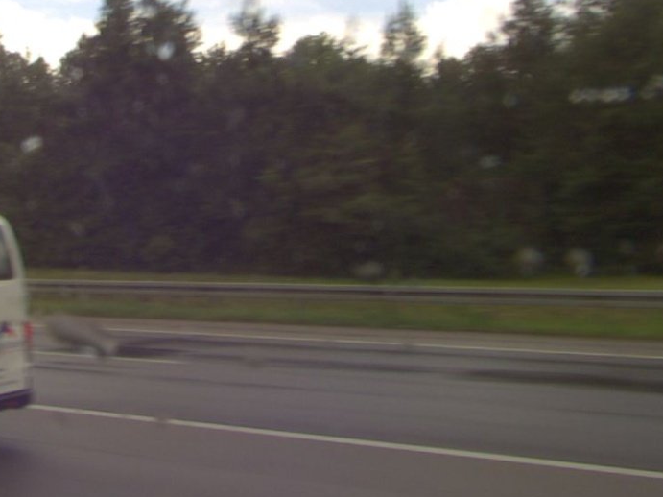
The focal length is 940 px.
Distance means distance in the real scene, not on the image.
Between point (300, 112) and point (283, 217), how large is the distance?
3.53 meters

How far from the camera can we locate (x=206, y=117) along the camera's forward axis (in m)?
31.6

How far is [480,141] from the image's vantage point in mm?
40885

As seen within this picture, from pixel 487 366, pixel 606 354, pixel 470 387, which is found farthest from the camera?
pixel 606 354

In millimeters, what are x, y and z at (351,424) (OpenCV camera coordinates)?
(152, 1496, 8530)

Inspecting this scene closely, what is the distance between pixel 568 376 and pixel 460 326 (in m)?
6.54

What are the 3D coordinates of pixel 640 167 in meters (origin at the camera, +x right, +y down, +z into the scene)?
(9.55, -2.47, 32.23)

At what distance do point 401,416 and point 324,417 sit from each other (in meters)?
0.73

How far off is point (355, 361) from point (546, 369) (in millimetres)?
2459

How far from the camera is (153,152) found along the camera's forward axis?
34.4 m

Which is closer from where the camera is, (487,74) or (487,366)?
(487,366)

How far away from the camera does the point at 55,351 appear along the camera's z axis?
6115 millimetres

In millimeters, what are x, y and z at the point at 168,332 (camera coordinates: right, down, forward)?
(-3087, 1531, 17585)

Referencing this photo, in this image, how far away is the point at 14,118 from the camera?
137 ft

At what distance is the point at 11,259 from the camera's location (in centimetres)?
713

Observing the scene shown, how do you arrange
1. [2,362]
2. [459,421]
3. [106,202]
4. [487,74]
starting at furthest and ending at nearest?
1. [487,74]
2. [106,202]
3. [459,421]
4. [2,362]

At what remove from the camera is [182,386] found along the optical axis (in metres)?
10.6

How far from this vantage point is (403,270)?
3089 centimetres

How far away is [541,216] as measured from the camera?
34.8m

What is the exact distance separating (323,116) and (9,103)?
1740 centimetres

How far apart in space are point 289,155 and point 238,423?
22383mm

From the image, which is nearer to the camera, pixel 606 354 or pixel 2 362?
pixel 2 362

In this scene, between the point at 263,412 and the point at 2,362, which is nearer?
the point at 2,362
